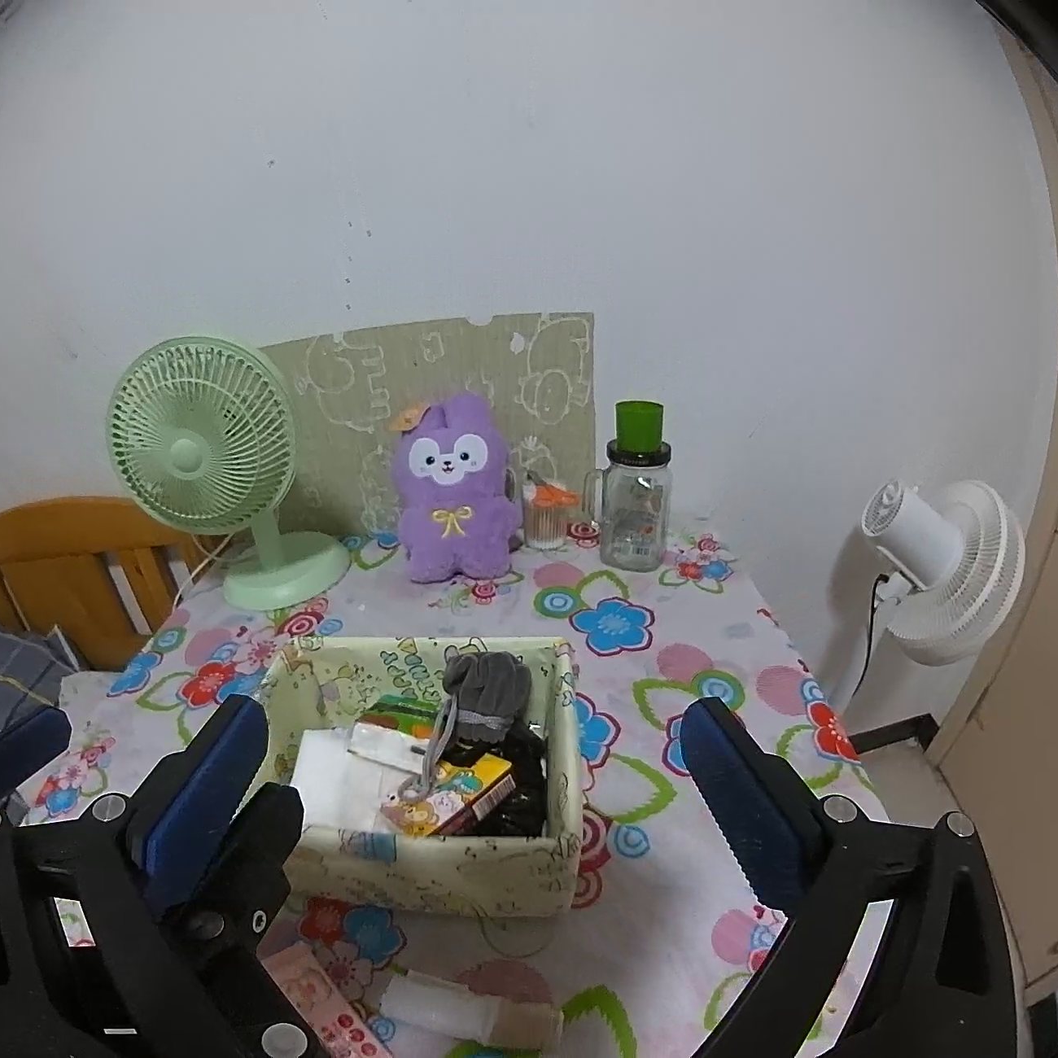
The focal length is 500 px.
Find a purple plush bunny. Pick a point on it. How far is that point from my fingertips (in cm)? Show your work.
Where the fingertips would meet: at (477, 696), depth ≈ 12.9 cm
Purple plush bunny: at (449, 489), depth ≈ 54.9 cm
Forward = object depth - fingertip depth = 54.9 - 12.9 = 42.0 cm
Right of the fingertips ≈ -2.7 cm
Down from the fingertips ≈ -11.2 cm
Straight-line distance = sqrt(forward^2 + right^2 + down^2) = sqrt(42.0^2 + (-2.7)^2 + (-11.2)^2) = 43.6 cm
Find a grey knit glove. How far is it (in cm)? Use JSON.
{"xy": [490, 692], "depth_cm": 29.3}
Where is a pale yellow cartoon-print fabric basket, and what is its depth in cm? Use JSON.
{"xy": [437, 863], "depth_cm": 19.7}
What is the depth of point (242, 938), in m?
0.060
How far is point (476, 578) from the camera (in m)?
0.571
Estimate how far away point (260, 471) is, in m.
0.449
